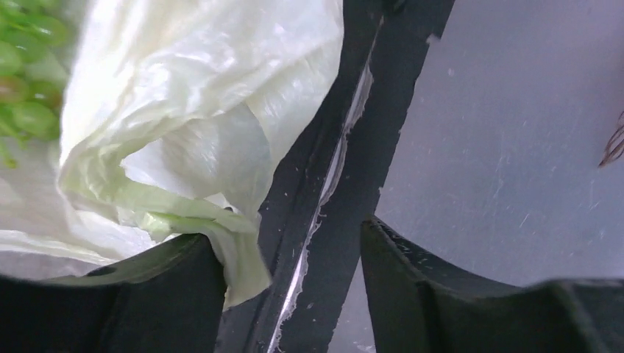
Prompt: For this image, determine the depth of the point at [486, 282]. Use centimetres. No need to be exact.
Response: 7 centimetres

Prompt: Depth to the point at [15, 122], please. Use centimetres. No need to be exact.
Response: 19 centimetres

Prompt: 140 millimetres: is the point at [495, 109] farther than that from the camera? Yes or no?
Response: Yes

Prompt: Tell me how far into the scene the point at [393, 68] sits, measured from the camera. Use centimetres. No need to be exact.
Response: 28 centimetres

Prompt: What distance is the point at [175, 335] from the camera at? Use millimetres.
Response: 84 millimetres

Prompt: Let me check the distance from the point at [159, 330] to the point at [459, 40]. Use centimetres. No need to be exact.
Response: 33 centimetres

